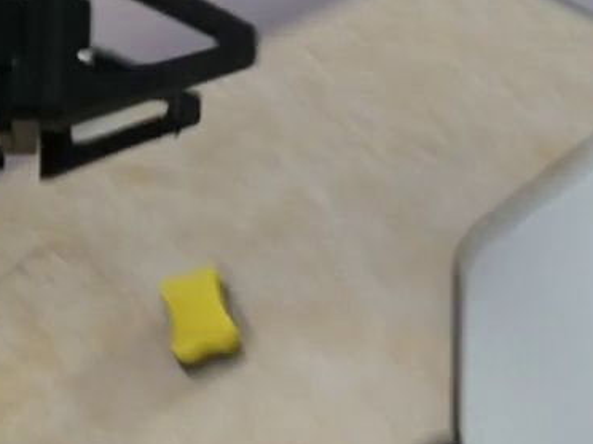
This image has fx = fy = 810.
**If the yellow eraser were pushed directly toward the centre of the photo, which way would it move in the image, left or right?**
right

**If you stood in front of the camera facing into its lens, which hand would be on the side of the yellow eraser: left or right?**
right

